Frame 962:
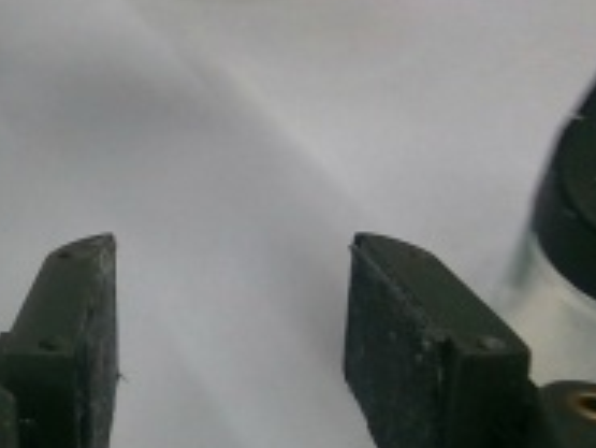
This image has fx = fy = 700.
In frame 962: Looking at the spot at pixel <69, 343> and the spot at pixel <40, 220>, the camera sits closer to the spot at pixel <69, 343>.
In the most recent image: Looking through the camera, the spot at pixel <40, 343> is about 7.2 centimeters away.
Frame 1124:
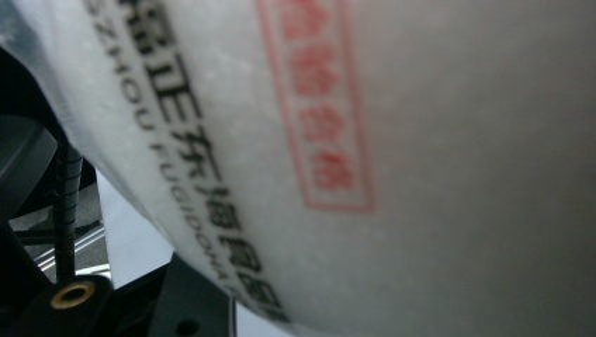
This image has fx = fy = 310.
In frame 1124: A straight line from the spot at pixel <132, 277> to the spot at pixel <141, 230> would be 3.5 centimeters long.
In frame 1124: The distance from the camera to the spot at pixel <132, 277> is 19.1 centimeters.
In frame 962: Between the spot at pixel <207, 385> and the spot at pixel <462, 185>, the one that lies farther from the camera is the spot at pixel <462, 185>.
